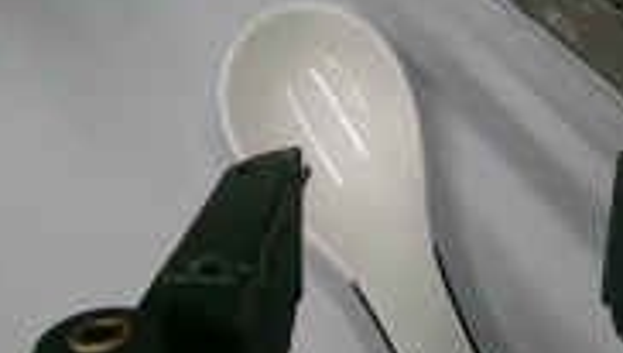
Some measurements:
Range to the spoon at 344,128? Looks like 17.7 cm.
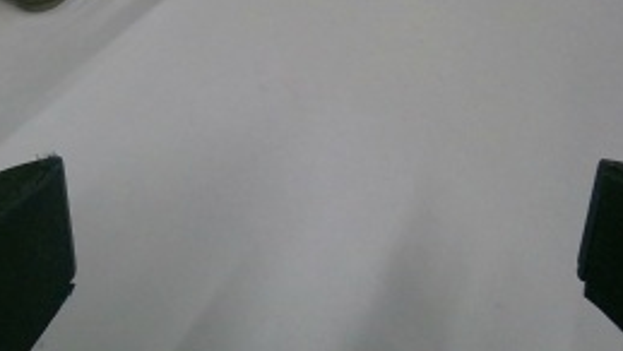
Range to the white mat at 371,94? Looks like 19.4 cm.
